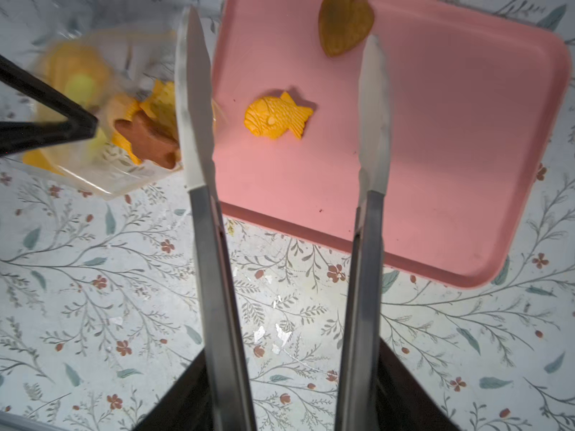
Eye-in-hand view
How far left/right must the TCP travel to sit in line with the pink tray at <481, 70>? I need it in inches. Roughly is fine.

Right by 6 in

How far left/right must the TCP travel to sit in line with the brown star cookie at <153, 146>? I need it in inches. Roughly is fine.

Left by 5 in

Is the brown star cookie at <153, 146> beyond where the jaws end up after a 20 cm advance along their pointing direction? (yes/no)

No

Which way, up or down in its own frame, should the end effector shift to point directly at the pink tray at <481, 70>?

Up

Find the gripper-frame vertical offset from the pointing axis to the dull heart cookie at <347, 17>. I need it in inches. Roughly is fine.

Up by 5 in

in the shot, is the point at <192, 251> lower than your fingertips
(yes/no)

No

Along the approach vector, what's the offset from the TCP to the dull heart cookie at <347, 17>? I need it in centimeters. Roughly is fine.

Roughly 20 cm

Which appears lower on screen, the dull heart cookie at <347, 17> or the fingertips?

The fingertips

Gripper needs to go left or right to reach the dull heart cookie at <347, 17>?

Right

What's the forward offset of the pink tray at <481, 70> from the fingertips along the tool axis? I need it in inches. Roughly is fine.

Roughly 7 in

